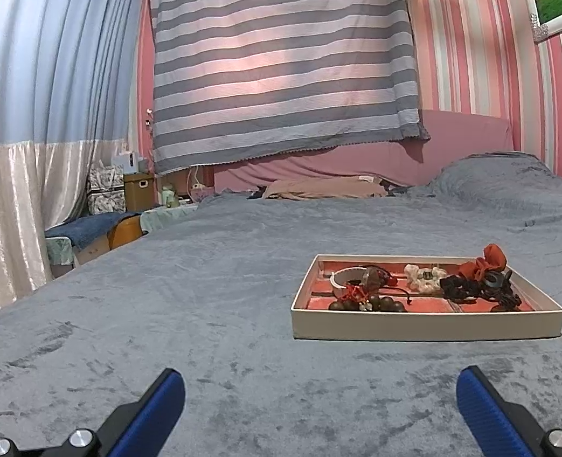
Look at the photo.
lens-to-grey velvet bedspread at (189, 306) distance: 46 cm
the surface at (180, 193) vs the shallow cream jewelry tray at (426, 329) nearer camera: the shallow cream jewelry tray at (426, 329)
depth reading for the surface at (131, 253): 81 cm
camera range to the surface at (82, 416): 22 cm
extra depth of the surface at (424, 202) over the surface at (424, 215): 33 cm
